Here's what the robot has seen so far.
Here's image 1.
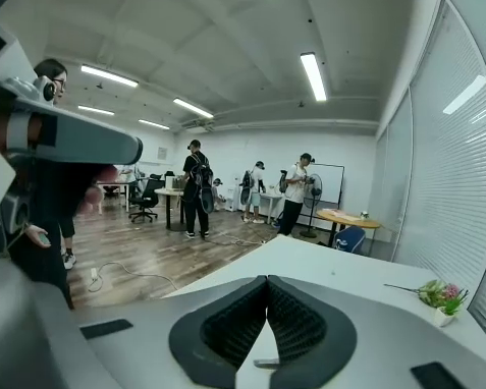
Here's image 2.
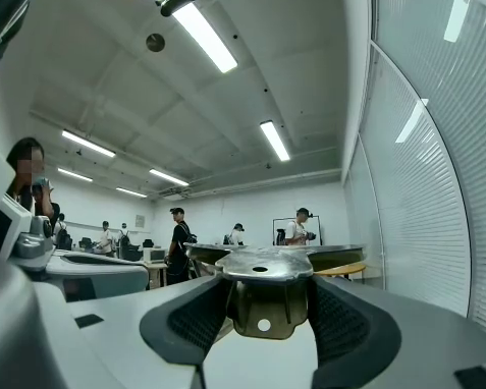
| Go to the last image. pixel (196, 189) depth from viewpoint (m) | 6.0 |
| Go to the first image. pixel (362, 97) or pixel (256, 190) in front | pixel (362, 97) |
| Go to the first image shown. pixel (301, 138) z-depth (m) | 3.9 |
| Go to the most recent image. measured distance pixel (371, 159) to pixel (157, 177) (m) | 6.6 |
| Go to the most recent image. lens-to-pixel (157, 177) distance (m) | 5.9 |
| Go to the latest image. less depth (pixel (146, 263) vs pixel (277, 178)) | pixel (146, 263) |
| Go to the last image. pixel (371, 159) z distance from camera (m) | 1.3 |
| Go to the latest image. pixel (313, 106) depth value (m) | 2.7 |
